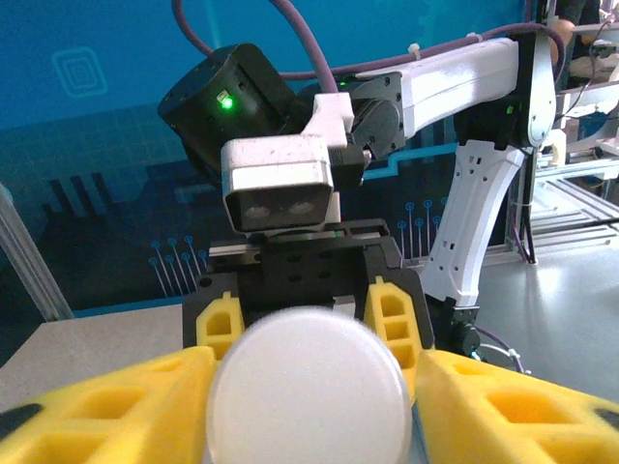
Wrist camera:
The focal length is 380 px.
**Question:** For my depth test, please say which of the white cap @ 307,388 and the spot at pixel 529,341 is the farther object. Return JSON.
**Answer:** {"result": "spot at pixel 529,341"}

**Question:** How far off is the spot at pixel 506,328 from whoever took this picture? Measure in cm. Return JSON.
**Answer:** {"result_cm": 61}

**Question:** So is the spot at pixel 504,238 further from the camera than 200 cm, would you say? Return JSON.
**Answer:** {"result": false}

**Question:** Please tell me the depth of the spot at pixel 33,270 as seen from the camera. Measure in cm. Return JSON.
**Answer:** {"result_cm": 79}

